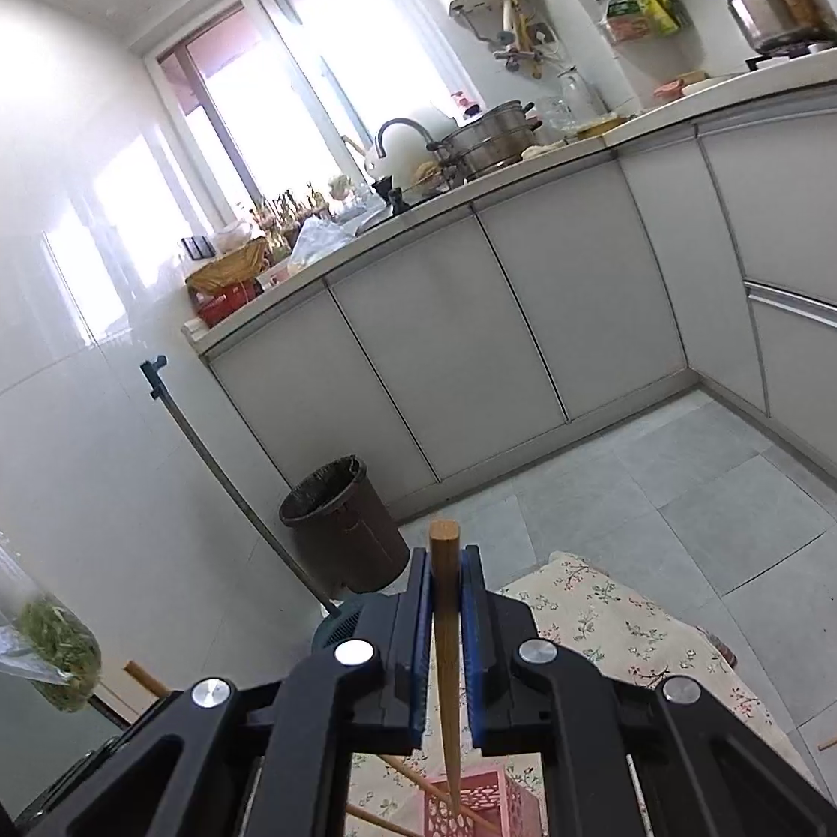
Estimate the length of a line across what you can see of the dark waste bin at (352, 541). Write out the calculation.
Real span: about 23.2 cm
Opposite edges: (305, 551), (386, 510)
Span in pixels = sqrt((386 - 305)^2 + (551 - 510)^2) = 91 px
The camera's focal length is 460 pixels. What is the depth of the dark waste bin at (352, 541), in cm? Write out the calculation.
Distance from the camera = focal length * real span / span in pixels = 460 * 23.2 / 91 = 117.3 cm
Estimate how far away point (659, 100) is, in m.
0.978
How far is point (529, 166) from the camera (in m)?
0.945
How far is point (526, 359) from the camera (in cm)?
118.2
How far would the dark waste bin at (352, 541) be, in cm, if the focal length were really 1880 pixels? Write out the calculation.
Distance from the camera = focal length * real span / span in pixels = 1880 * 23.2 / 91 = 479.3 cm
